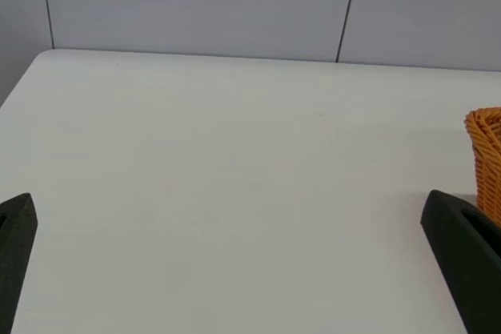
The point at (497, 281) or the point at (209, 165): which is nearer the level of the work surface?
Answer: The point at (209, 165)
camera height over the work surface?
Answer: 292 millimeters
